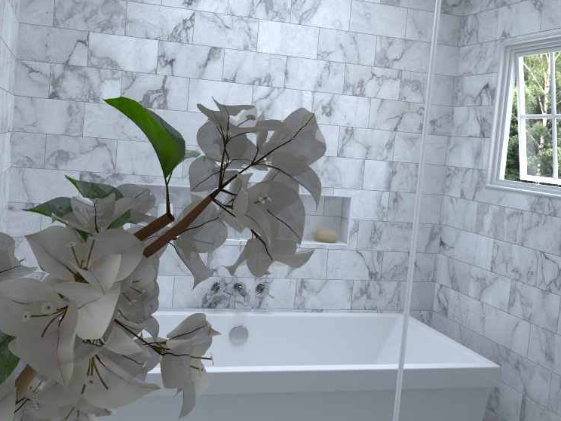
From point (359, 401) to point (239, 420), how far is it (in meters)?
0.69

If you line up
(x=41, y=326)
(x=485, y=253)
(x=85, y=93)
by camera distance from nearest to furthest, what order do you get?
1. (x=41, y=326)
2. (x=485, y=253)
3. (x=85, y=93)

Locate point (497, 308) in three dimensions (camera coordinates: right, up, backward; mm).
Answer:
(1401, -630, -4408)

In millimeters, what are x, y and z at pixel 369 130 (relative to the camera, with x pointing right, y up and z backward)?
(718, 647, -5387)

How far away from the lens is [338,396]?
390 cm

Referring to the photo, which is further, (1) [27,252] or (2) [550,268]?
(1) [27,252]

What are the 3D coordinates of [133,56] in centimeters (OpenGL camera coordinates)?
(-123, 128, -549)

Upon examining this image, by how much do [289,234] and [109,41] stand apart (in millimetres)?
5474

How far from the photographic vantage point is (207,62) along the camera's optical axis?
552 cm

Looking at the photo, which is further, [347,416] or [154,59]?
[154,59]

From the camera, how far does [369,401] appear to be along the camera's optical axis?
3.88 m

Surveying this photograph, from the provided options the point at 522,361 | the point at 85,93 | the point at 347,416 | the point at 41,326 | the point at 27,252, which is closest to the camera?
the point at 41,326

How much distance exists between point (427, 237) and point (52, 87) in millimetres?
3218

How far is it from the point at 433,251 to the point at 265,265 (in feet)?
15.8

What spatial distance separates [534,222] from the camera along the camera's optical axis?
4501 millimetres

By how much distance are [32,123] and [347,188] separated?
2.56 m

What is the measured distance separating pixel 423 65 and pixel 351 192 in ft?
4.25

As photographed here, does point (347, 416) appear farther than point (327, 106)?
No

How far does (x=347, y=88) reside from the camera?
18.0 feet

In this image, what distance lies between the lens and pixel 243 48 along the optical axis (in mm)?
5562

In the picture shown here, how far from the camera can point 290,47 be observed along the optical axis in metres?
5.58

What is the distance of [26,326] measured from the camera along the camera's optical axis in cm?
35

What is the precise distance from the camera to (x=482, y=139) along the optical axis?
5.12 meters
